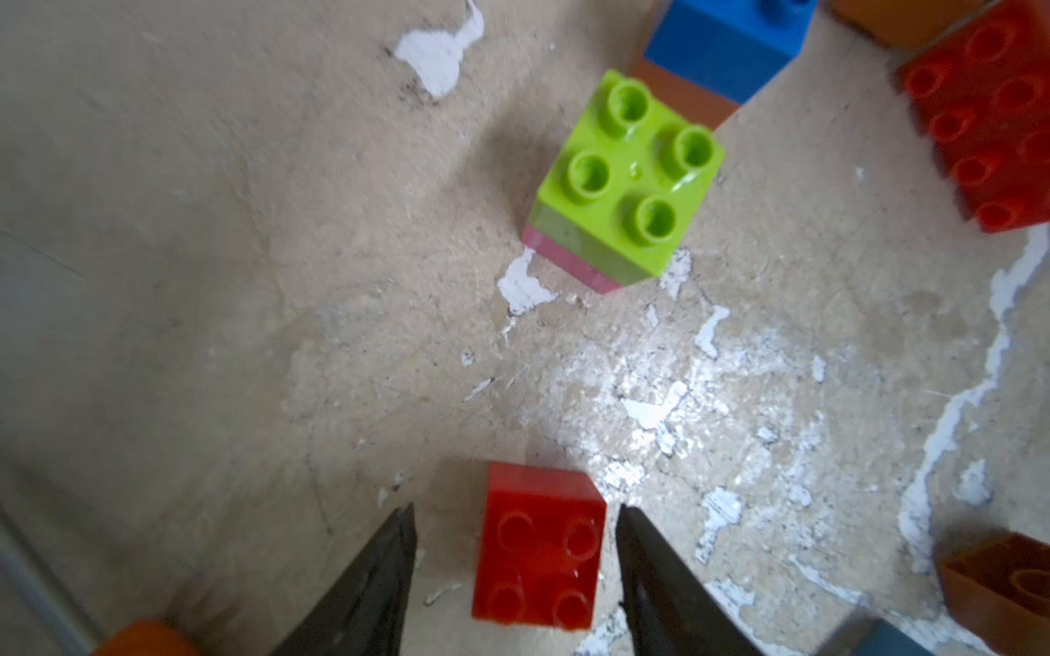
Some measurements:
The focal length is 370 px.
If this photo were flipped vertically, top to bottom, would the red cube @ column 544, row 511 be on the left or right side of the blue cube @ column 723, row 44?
Left
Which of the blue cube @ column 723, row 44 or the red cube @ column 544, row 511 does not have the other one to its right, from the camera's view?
The blue cube
